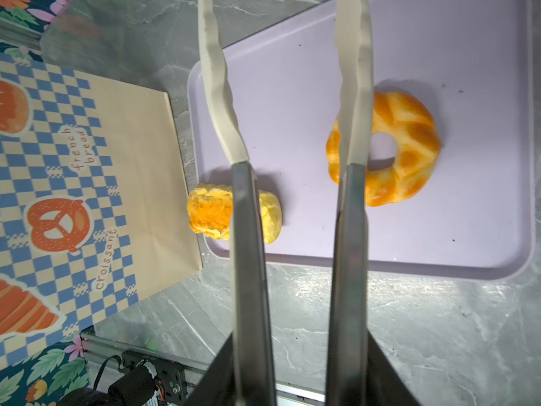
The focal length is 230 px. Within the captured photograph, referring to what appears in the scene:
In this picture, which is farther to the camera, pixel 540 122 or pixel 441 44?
pixel 441 44

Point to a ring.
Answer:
(406,140)

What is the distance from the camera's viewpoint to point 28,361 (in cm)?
62.0

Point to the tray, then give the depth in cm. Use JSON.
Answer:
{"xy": [468, 210], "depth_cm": 18.7}

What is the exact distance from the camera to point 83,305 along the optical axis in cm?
27.2

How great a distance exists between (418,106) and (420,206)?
0.089 m

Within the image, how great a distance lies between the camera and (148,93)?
370 millimetres

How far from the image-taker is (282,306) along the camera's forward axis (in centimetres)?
31.8

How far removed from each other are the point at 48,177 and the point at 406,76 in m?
0.371

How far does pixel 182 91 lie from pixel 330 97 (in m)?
0.251

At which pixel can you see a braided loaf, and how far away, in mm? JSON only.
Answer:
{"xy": [209, 214], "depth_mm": 309}

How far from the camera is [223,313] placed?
385 mm

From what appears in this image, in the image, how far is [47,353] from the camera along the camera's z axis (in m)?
0.644

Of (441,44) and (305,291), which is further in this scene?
(305,291)

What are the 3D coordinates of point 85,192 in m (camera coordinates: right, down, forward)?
(-0.204, -0.011, 0.283)

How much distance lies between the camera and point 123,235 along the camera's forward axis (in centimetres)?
30.8

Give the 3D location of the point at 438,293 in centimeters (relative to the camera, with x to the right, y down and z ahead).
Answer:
(16.9, 8.5, 21.1)

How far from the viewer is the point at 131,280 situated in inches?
12.35

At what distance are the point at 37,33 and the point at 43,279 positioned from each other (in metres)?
0.738

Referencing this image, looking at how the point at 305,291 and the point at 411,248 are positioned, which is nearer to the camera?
the point at 411,248
